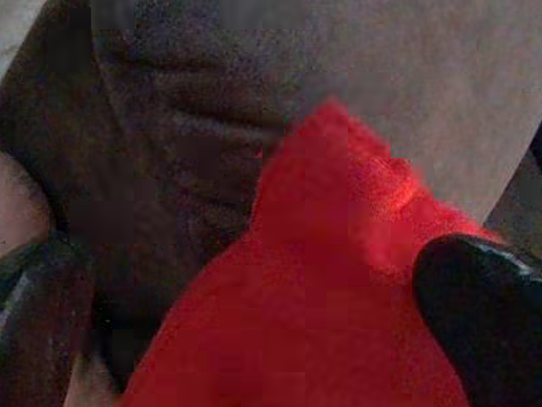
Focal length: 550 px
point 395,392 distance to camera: 10.3 centimeters
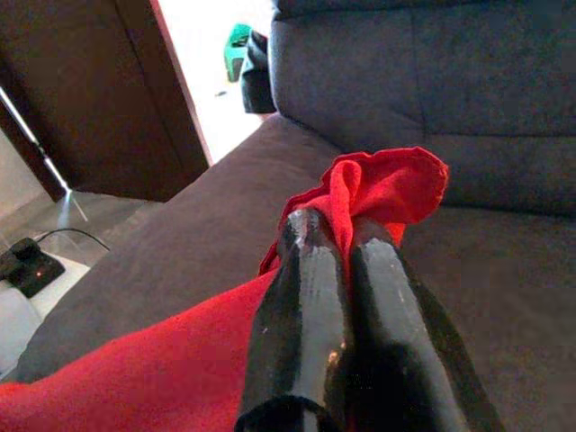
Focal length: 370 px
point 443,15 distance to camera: 54.7 centimeters
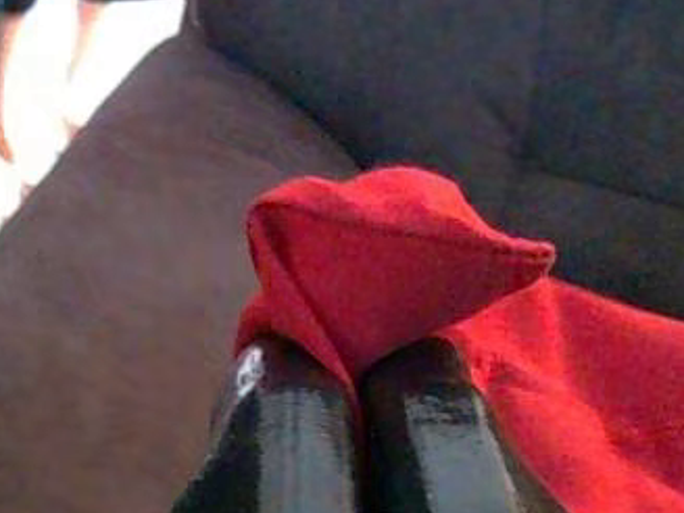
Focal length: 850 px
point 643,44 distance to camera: 71.5 centimeters
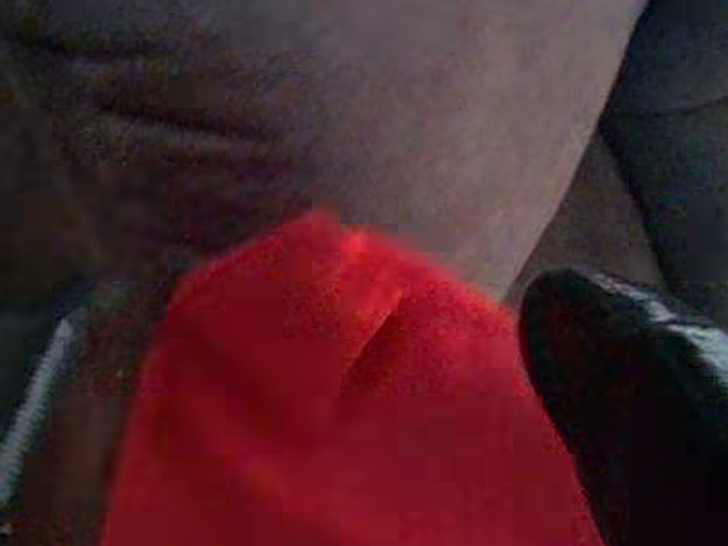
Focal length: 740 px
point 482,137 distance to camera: 23.8 centimeters
